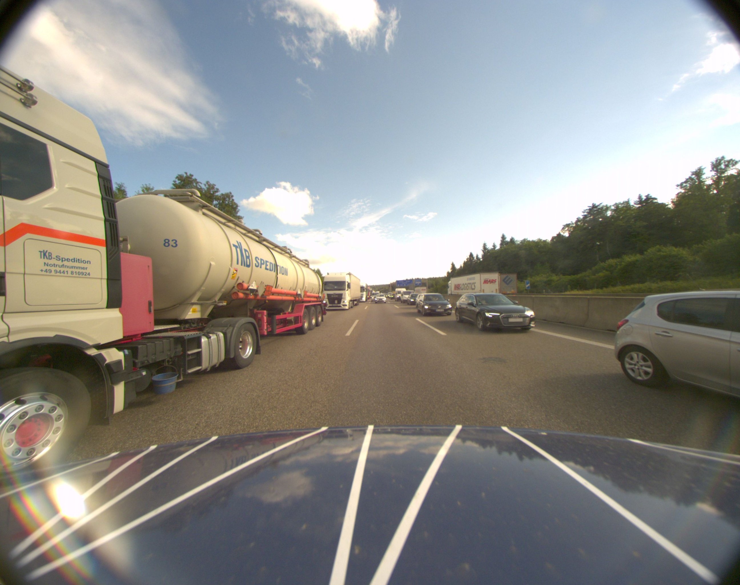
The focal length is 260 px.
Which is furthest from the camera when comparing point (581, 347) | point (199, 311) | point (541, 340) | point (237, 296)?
point (541, 340)

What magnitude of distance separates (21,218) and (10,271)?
464 millimetres

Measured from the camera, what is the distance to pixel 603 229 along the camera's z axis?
75.4m

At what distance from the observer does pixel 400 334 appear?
10557 millimetres

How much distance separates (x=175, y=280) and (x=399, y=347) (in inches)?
228

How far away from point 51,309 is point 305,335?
8.15m

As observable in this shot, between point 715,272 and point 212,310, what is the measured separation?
46.1 meters

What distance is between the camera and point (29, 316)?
2.21m

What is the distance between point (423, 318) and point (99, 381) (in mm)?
14821

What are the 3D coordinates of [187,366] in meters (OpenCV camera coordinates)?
(-2.94, 1.14, 4.16)

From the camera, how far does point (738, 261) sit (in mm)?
26031

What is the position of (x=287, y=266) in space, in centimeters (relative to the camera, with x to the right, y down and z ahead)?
(-307, -105, 945)

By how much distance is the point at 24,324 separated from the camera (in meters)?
2.17

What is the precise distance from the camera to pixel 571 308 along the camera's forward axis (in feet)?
35.8

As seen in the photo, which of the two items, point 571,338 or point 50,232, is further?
point 571,338

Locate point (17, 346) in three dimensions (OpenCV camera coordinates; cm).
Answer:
(-288, 42, 212)

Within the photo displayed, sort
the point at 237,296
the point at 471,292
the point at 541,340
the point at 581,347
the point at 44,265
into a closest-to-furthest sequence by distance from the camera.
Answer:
the point at 44,265 → the point at 237,296 → the point at 581,347 → the point at 541,340 → the point at 471,292

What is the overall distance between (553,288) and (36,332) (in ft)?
211

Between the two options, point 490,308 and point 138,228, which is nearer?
point 138,228

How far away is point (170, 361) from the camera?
3.90 m

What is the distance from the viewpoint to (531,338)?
8.84m

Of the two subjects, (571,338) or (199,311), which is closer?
(199,311)

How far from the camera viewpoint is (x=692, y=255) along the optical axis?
3438 cm
